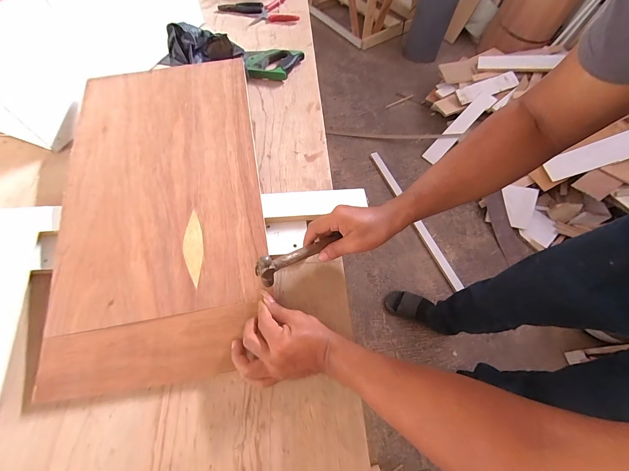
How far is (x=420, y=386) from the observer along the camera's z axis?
0.931 ft

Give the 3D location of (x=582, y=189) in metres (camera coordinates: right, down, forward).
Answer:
(1.127, -0.195, 1.173)

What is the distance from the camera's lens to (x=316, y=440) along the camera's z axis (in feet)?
1.216

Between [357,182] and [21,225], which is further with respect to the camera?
[357,182]

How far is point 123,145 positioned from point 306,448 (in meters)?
0.587

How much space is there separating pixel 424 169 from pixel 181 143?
4.145ft

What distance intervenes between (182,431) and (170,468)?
0.127 feet

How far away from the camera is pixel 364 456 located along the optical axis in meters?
0.366

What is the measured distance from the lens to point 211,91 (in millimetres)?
572

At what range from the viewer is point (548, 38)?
1598mm

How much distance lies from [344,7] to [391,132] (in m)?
1.275

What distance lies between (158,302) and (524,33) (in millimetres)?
2286

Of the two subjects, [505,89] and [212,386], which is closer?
[212,386]

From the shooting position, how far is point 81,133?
1.727 feet

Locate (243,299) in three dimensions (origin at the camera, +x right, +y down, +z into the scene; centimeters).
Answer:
(-11.1, 10.0, 43.4)

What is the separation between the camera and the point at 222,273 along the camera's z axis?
443 mm

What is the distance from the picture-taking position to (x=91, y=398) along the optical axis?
0.387m

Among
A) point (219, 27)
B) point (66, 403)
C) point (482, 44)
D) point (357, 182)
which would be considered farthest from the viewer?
point (482, 44)

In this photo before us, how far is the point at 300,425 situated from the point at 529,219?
1430mm

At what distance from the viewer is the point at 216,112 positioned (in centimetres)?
54.6

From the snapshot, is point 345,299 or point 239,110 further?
point 239,110

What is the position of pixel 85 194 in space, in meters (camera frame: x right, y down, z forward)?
(-0.392, -0.070, 0.478)

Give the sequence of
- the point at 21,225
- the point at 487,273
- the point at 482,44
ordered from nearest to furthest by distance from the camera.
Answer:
the point at 21,225 → the point at 487,273 → the point at 482,44
